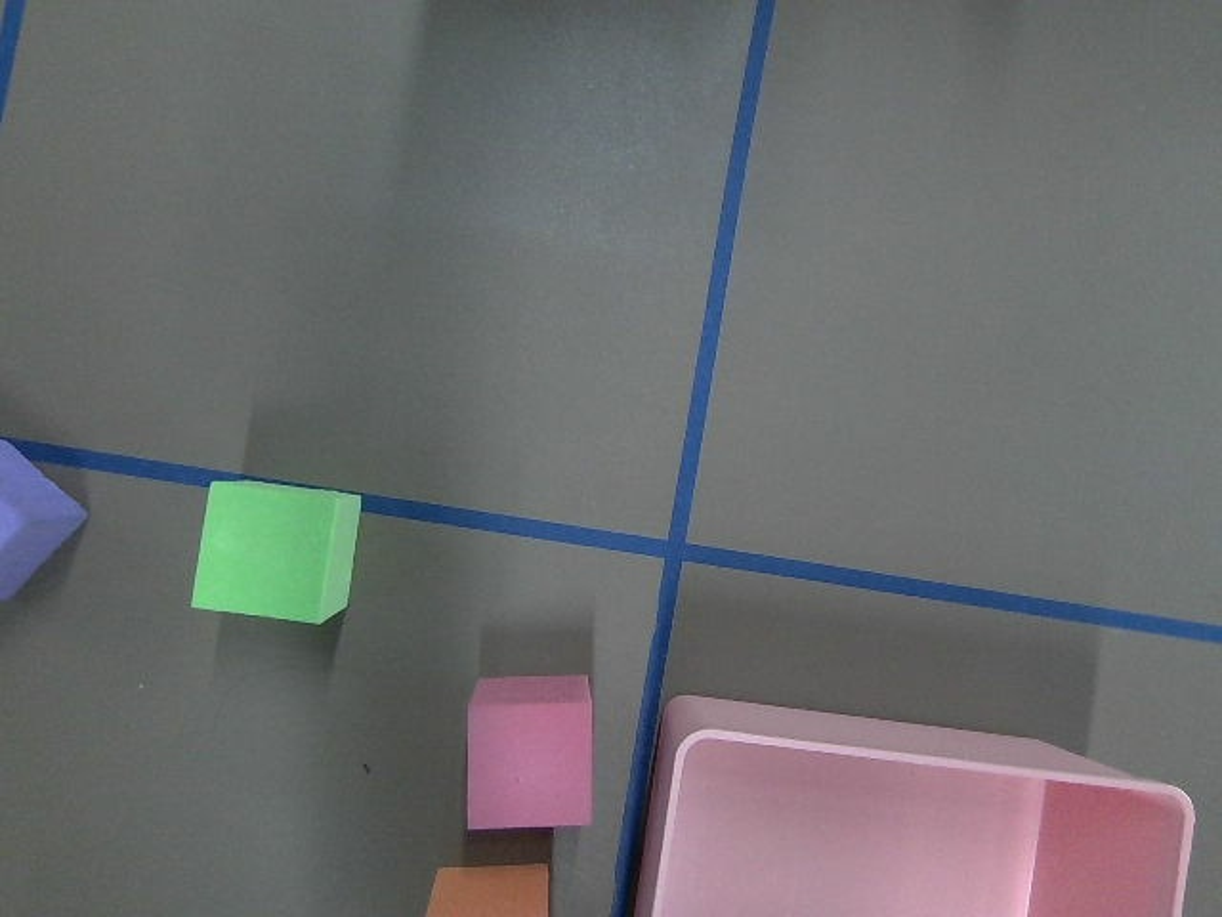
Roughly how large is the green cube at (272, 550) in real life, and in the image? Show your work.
Real span ~ 7.1 cm
Opposite edges: (202, 541), (351, 561)
Span in the image = sqrt((351 - 202)**2 + (561 - 541)**2) = 150 px
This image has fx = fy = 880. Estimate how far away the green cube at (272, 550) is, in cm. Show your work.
Depth = focal length * real span / span in the image = 880 * 7.1 / 150 = 41.7 cm
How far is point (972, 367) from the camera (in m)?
0.504
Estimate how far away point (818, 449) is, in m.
0.497
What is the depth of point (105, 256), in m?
0.472
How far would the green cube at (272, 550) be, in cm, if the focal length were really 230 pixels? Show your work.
Depth = focal length * real span / span in the image = 230 * 7.1 / 150 = 10.9 cm
